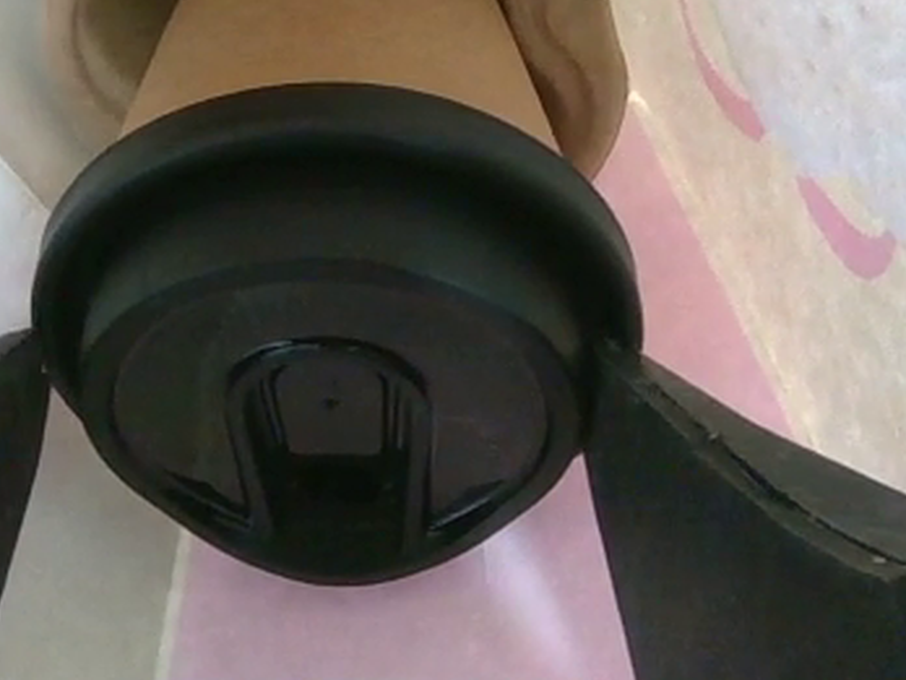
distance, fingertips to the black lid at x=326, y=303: 29 mm
